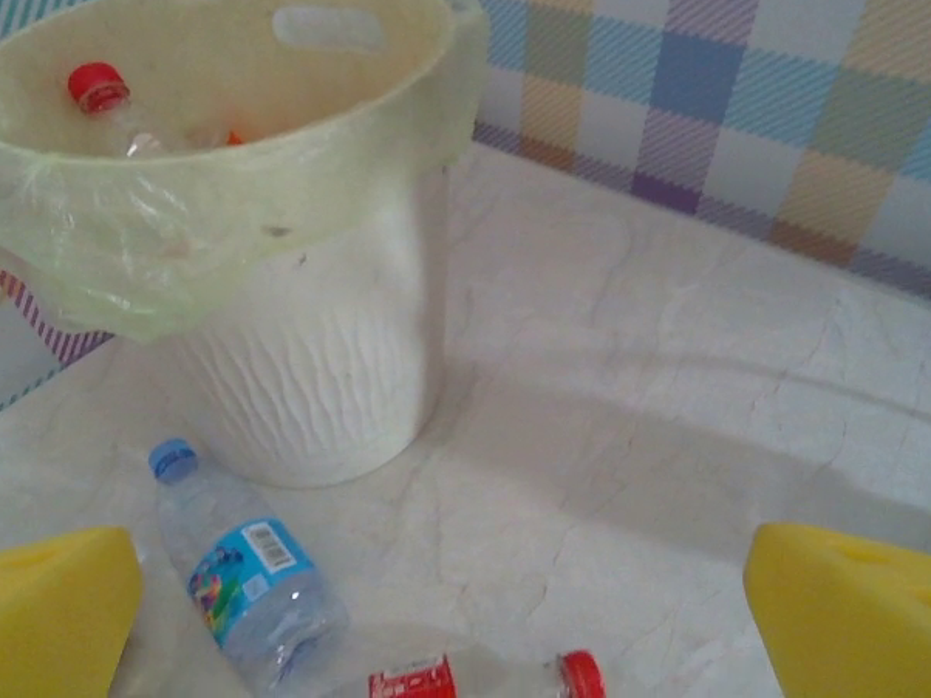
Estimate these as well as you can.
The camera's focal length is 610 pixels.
Question: Please find the distance between the thin pale liner seen at column 59, row 251 and the gripper's fingertips.
A. 111.4 centimeters
B. 40.4 centimeters
C. 67.1 centimeters
D. 24.4 centimeters
Answer: D.

